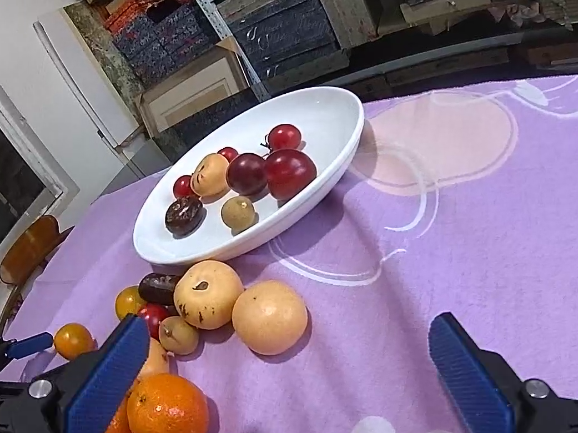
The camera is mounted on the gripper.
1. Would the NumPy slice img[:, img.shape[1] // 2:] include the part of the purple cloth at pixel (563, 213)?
yes
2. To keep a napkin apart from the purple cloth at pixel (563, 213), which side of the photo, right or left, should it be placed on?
left
